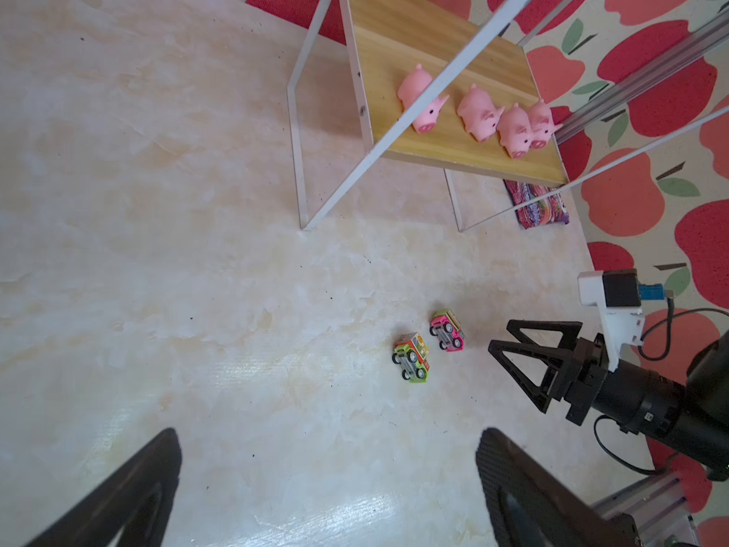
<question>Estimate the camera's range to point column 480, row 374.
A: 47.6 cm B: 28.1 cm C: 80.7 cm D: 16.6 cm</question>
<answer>A</answer>
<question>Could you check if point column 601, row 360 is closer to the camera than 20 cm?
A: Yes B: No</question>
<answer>B</answer>
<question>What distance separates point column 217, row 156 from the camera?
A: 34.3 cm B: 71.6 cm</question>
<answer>A</answer>
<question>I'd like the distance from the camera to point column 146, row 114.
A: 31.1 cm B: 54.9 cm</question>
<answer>A</answer>
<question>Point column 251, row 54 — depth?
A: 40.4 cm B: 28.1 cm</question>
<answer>A</answer>
